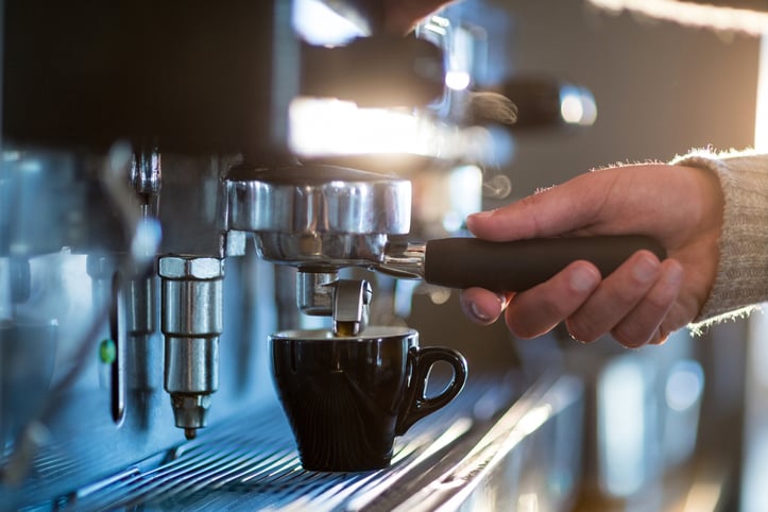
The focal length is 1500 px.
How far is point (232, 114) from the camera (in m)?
0.609
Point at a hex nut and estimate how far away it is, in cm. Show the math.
Location: (190, 268)
Edges: (158, 267), (223, 269)
Span in pixels = √((223 - 158)² + (269 - 267)²) = 65 px
Real span ≈ 2.7 cm
Distance from the camera = focal length · real span / span in pixels = 1500 · 2.7 / 65 = 62.3 cm
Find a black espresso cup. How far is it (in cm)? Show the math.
Location: (357, 393)
Edges: (283, 406), (465, 372)
Span in pixels = √((465 - 283)² + (406 - 372)²) = 185 px
Real span ≈ 7.8 cm
Distance from the camera = focal length · real span / span in pixels = 1500 · 7.8 / 185 = 63.2 cm
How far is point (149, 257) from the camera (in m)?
0.659
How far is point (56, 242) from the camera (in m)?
0.609
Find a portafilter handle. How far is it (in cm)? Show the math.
Location: (509, 260)
Edges: (375, 267), (664, 250)
Span in pixels = √((664 - 375)² + (267 - 250)²) = 289 px
Real span ≈ 12.2 cm
Distance from the camera = focal length · real span / span in pixels = 1500 · 12.2 / 289 = 63.3 cm
